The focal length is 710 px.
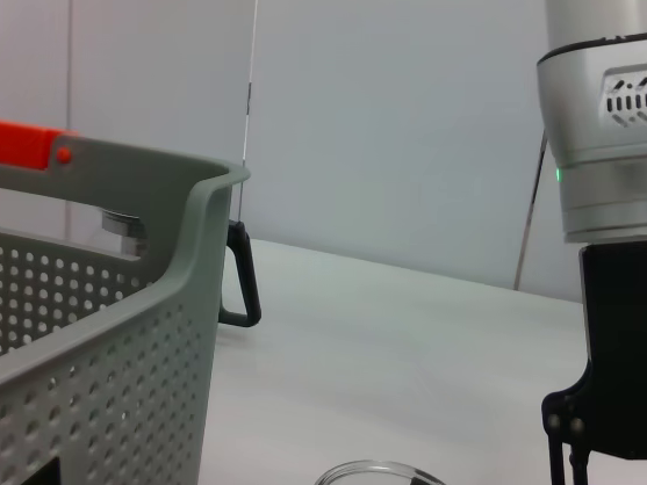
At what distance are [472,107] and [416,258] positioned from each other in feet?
0.688

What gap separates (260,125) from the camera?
0.976m

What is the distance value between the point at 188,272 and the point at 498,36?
69.2 centimetres

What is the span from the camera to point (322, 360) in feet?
2.002

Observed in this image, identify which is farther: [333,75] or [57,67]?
[333,75]

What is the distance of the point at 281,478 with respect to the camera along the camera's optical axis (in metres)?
0.433

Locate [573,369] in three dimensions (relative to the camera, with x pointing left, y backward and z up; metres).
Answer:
(-0.230, -0.655, -0.117)

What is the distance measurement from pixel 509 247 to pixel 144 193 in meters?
0.627

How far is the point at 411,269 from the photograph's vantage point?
94.7cm

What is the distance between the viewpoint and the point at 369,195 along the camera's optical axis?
3.121 feet

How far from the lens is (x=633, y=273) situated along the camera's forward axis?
32.8 centimetres

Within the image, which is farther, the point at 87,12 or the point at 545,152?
the point at 545,152

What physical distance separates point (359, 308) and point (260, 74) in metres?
0.384

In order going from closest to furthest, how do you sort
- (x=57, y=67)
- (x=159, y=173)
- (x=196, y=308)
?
(x=196, y=308) → (x=159, y=173) → (x=57, y=67)

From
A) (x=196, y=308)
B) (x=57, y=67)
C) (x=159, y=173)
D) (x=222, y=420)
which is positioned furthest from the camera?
(x=57, y=67)

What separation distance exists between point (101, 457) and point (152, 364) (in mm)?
40

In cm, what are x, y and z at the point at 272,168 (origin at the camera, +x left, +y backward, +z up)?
(7.1, -98.4, 10.3)

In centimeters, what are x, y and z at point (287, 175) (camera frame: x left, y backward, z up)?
(5.0, -98.0, 9.3)

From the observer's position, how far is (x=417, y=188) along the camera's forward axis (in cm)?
93.1

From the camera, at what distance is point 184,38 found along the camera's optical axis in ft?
2.558

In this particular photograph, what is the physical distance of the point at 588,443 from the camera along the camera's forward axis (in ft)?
1.101

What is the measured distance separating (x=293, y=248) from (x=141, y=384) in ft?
2.254
